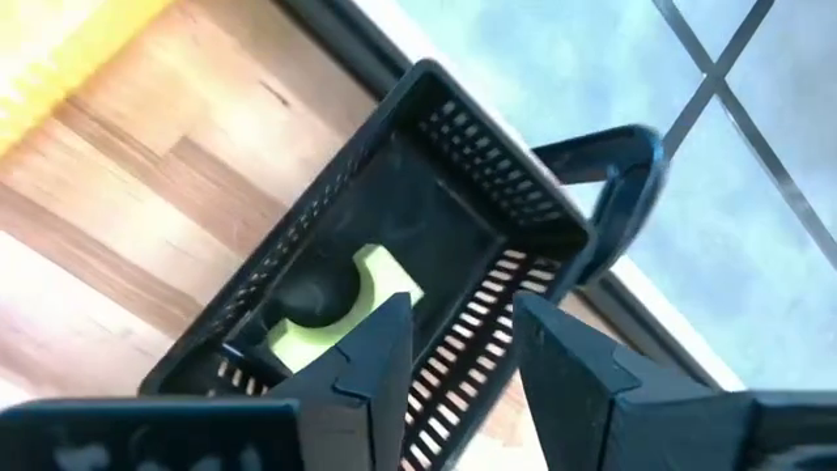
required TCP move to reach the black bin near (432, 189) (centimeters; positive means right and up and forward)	[-0.8, 0.3, 11.5]
